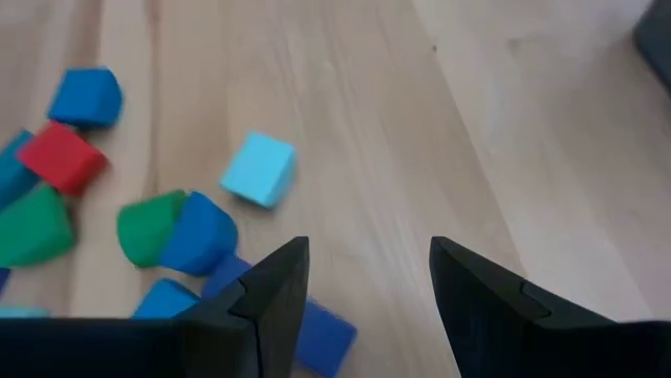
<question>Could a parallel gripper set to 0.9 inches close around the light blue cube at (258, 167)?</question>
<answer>no</answer>
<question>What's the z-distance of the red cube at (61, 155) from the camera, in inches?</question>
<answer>Its depth is about 8 inches.</answer>
